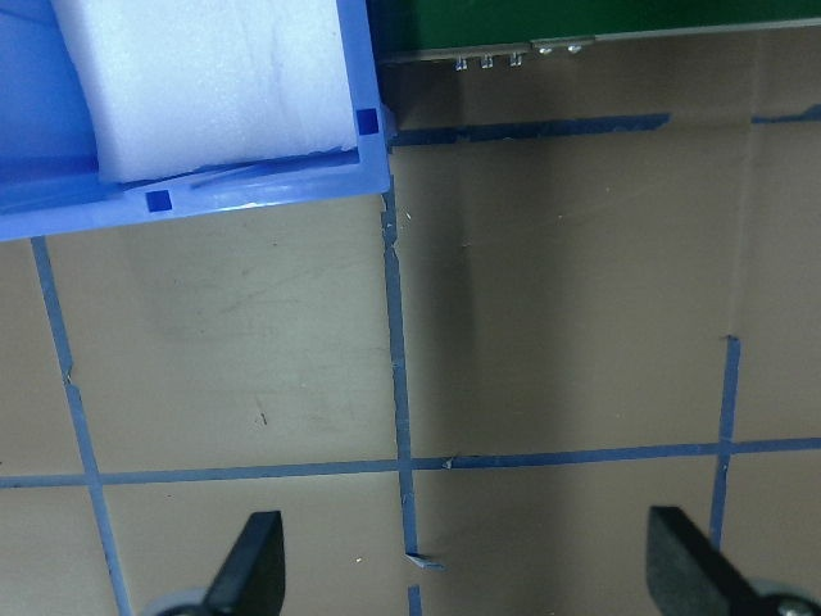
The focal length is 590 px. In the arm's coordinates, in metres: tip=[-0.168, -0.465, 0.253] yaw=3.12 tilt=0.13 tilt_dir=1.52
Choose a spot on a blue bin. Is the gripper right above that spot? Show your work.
Blue bin: pixel (49, 102)
Going straight down, the gripper lands at: (434, 301)
Gap right in the image ≈ -0.213 m
Gap up in the image ≈ 0.132 m
Image right, in the arm's axes = (cos(yaw), sin(yaw)) = (cos(3.12), sin(3.12)) = (-1.000, 0.022)
Image up, in the arm's axes = (-sin(yaw), cos(yaw)) = (-0.022, -1.000)
Move = gap right × image right + gap up × image up = -0.213 × (-1.000, 0.022) + 0.132 × (-0.022, -1.000) = (0.210, -0.137) m
Target = tip + move = (-0.168, -0.465) + (0.210, -0.137) = (0.042, -0.602) m
Length of the move = √(0.210² + (-0.137)²) = 0.251 m
Lined up (within 0.02 m)? 0.251 ≥ 0.02, so no
